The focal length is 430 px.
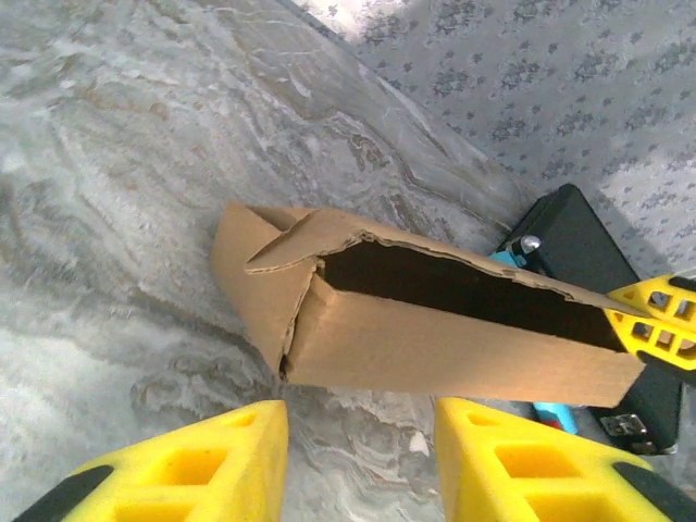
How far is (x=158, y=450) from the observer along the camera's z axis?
68 mm

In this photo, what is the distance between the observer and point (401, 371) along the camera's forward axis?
20.8cm

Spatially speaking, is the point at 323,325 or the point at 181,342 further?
the point at 181,342

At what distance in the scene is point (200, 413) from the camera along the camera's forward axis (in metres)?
0.268

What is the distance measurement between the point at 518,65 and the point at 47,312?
1.804 feet

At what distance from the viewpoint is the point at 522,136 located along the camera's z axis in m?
0.616

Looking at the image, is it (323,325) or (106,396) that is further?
(106,396)

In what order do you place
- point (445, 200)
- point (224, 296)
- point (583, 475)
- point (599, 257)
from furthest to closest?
1. point (599, 257)
2. point (445, 200)
3. point (224, 296)
4. point (583, 475)

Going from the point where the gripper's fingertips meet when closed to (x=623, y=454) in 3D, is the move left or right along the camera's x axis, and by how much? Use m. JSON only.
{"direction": "right", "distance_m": 0.041}

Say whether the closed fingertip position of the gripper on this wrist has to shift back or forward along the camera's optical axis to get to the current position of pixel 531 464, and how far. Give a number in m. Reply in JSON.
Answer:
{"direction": "back", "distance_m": 0.022}

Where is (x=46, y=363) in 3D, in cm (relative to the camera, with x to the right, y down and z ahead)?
(-17.0, 5.6, 23.3)

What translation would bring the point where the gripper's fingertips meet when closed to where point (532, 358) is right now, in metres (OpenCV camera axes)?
(0.101, 0.020, 0.151)

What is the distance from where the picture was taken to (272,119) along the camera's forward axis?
399 millimetres

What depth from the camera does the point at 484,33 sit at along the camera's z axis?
0.500 metres

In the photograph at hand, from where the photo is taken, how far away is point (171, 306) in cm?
28.3

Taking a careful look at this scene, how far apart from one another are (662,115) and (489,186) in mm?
241

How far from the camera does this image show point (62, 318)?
0.245 m

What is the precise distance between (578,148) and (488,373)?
1.687 ft

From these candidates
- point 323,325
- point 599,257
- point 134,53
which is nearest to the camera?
point 323,325

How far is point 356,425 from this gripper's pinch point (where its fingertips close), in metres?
0.253

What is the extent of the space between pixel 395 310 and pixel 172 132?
9.82 inches

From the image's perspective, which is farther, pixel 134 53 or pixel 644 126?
pixel 644 126

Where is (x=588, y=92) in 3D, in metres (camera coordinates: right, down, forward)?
(0.304, -0.218, 0.546)

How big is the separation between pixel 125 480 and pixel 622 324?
264 mm

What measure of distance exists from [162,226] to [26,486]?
165 mm

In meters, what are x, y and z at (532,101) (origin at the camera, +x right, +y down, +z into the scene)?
(0.239, -0.214, 0.567)

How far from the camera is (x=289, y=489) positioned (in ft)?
0.922
